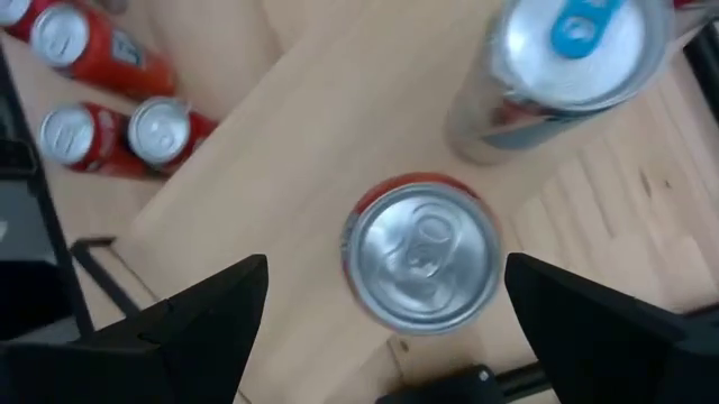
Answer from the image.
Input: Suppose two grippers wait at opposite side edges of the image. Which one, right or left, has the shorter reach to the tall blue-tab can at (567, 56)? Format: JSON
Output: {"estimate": "right"}
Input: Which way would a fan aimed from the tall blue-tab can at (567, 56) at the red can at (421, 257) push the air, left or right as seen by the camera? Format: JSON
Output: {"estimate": "left"}
